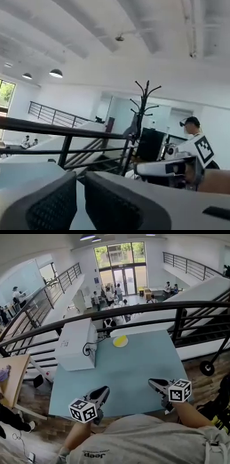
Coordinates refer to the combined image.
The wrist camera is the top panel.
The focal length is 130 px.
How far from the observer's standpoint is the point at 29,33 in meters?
3.611

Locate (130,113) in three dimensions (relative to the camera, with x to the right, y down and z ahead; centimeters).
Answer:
(61.6, -7.1, 558.1)

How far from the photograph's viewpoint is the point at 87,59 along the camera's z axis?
535.3cm

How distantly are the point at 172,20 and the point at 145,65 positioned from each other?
5.712ft

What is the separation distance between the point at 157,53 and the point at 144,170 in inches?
174.95

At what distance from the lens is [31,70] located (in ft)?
19.010

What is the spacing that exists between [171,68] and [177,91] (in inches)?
28.07

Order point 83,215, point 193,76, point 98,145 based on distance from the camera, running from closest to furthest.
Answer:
point 83,215 → point 193,76 → point 98,145

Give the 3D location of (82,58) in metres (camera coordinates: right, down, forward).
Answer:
(-1.301, -2.403, 5.228)

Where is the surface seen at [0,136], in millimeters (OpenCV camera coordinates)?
(-6084, 1282, 5537)

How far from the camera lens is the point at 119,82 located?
15.201 ft

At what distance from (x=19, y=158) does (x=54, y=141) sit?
837 millimetres

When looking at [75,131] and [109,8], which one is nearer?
[75,131]

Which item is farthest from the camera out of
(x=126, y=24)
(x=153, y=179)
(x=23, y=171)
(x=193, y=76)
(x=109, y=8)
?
(x=193, y=76)

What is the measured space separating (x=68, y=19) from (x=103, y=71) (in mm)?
2271

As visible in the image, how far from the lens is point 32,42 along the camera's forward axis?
4.179 metres

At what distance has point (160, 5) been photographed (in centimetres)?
230.3

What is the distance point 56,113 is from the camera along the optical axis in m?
5.757

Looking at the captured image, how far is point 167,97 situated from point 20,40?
5482 millimetres

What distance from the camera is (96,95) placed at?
5123mm

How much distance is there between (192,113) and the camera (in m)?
5.067

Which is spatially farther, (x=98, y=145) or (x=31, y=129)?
(x=98, y=145)

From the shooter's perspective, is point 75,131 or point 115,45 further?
point 115,45
